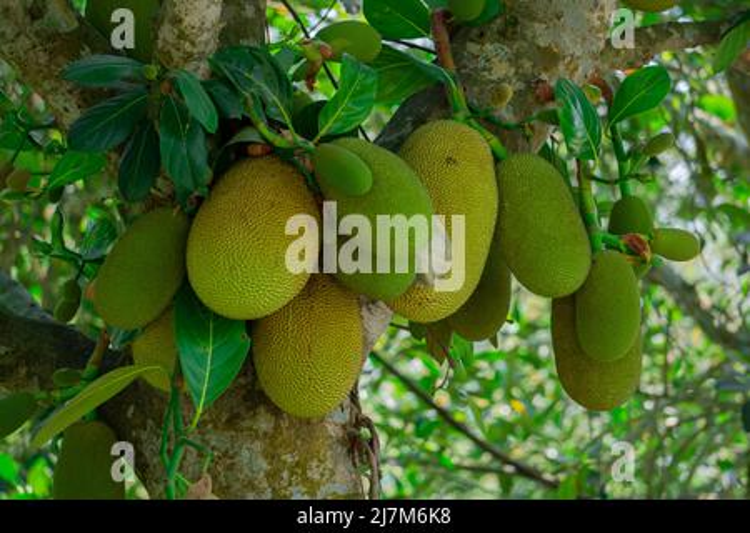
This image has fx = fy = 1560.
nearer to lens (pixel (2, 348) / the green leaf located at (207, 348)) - the green leaf located at (207, 348)
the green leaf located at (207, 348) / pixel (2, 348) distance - 0.50 meters
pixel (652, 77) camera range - 2.30 meters
